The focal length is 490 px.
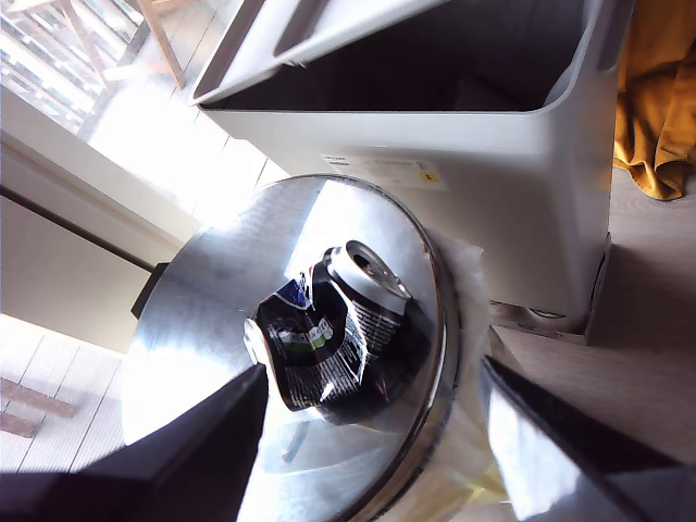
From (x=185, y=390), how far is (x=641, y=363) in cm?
74.8

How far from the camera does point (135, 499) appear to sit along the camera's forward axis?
0.071 m

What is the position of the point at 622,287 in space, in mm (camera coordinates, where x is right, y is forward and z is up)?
(471, 889, -30)

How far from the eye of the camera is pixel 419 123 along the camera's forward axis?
0.376 metres

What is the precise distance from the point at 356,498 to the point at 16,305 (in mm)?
386

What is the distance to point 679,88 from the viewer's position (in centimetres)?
96.6

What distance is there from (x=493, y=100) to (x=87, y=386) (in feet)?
4.439

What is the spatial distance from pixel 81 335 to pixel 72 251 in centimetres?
9.0

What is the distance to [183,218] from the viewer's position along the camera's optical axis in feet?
2.179

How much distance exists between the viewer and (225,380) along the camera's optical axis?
0.380 m

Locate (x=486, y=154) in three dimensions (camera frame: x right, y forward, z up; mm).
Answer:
(102, 397, 94)

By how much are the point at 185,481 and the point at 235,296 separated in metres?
0.333

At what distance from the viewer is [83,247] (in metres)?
0.520

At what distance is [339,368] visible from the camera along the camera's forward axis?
0.301 m

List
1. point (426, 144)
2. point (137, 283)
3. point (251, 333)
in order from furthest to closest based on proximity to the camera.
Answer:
point (137, 283) → point (426, 144) → point (251, 333)

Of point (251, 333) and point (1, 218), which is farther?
point (1, 218)

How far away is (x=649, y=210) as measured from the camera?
0.924 metres

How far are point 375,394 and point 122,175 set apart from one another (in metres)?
0.445

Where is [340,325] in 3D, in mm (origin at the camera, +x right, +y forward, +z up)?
(-12, 308, -35)

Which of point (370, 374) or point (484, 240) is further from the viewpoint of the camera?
point (484, 240)

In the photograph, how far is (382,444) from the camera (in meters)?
0.298

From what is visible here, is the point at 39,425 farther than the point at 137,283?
Yes

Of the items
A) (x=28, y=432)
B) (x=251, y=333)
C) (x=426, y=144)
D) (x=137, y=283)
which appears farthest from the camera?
(x=28, y=432)
